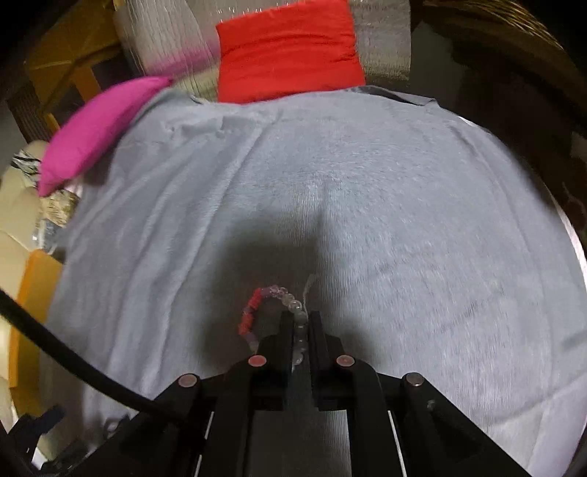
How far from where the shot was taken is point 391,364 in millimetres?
122

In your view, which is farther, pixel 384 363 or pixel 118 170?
pixel 118 170

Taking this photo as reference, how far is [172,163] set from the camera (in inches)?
11.90

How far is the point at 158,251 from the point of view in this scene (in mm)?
202

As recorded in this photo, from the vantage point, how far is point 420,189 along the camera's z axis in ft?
0.62

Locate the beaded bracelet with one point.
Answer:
(257, 312)

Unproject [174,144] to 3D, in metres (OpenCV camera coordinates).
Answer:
(-0.230, -0.216, 0.340)

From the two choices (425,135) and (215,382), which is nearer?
(215,382)

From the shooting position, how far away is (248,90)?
0.44 m

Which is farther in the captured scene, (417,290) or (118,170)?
(118,170)

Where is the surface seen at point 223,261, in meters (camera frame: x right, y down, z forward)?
(-0.062, 0.002, 0.182)

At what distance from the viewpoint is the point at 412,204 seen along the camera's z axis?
182mm

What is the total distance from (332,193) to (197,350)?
17.6 cm

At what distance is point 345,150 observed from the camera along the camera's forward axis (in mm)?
238

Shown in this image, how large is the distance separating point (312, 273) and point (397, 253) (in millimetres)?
67

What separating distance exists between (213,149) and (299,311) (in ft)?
0.94

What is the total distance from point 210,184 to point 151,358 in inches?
7.88

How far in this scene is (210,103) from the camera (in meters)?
0.43
